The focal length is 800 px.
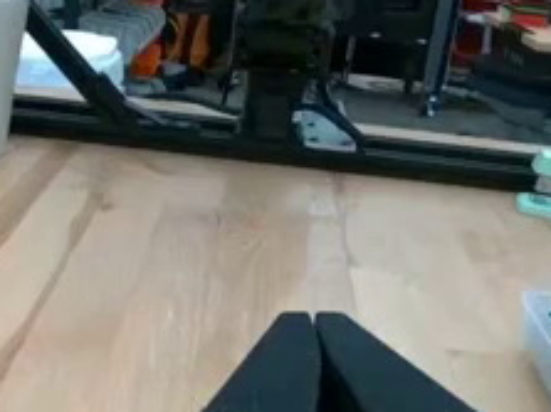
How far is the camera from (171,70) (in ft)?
12.31

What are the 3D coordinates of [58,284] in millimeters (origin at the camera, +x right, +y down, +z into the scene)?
(-133, 48, 481)

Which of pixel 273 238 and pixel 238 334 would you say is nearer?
pixel 238 334

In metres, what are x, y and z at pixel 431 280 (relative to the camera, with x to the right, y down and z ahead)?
(0.106, 0.051, 0.559)

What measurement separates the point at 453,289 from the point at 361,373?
47.6 centimetres

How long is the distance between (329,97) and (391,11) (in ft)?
0.61

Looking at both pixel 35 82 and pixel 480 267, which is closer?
pixel 480 267

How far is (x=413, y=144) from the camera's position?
0.79m

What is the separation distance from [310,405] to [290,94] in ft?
2.22

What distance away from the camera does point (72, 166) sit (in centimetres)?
67.9

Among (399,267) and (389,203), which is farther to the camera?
(389,203)

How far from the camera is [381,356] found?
91mm

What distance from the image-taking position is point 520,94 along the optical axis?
3.19 m

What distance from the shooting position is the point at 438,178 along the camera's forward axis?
75.3cm

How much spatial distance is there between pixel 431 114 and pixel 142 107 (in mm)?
3437

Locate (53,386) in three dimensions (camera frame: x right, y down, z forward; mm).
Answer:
(-109, 88, 385)

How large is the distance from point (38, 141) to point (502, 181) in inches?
16.96

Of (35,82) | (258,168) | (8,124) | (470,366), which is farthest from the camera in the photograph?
(35,82)

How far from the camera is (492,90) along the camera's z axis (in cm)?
329.0

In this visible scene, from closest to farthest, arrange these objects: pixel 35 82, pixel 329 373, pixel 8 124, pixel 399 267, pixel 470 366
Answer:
pixel 329 373 → pixel 470 366 → pixel 399 267 → pixel 8 124 → pixel 35 82

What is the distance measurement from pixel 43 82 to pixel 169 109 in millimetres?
130

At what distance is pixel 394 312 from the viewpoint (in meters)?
0.51

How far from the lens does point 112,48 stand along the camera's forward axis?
227.2 cm
